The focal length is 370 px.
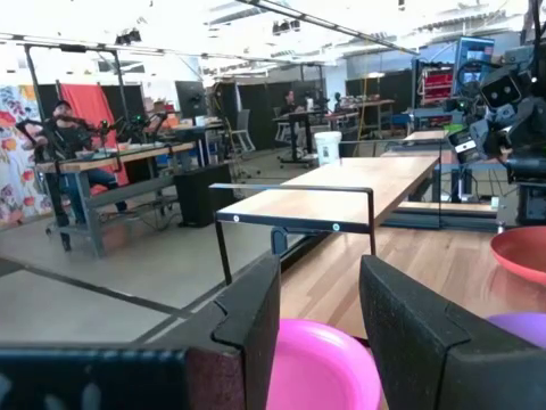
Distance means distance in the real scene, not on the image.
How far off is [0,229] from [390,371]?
19.311 feet

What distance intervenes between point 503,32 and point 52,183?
5460 mm

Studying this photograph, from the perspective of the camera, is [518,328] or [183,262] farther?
[183,262]

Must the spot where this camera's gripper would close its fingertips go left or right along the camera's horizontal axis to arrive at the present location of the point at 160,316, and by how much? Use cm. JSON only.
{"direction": "left", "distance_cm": 69.8}

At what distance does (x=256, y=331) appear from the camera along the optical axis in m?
0.066

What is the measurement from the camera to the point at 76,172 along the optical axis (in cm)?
325.3

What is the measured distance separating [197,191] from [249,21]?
285.5cm

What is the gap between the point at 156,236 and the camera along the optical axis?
3.861 m

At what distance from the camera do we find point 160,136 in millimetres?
4325

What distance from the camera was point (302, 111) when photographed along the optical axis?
18.094ft

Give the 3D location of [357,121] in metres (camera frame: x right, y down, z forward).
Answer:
(1.262, -1.240, 5.421)

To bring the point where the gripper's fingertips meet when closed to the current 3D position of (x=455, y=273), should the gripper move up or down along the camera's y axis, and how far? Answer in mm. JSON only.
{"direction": "down", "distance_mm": 83}

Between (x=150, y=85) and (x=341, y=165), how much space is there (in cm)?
507.5

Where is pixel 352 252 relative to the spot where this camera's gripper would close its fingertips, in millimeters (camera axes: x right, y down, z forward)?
(127, 65, 550)

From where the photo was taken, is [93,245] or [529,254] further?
[93,245]

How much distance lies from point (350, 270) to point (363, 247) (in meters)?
0.102

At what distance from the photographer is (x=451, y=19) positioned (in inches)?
186.61

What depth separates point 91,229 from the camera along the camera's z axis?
340.4cm

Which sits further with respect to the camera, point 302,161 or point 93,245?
point 302,161

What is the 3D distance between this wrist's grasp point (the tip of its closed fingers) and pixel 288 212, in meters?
0.310

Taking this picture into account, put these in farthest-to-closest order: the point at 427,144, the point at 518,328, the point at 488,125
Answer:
1. the point at 427,144
2. the point at 488,125
3. the point at 518,328

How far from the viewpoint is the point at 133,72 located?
517.4cm

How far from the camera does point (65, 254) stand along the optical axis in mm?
3626

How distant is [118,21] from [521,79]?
556.3 cm

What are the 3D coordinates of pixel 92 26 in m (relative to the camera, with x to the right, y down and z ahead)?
(-2.324, -2.300, 4.858)

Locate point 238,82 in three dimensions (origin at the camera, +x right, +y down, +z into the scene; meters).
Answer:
(-0.506, -1.804, 5.479)

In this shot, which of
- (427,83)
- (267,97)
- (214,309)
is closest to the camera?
(214,309)
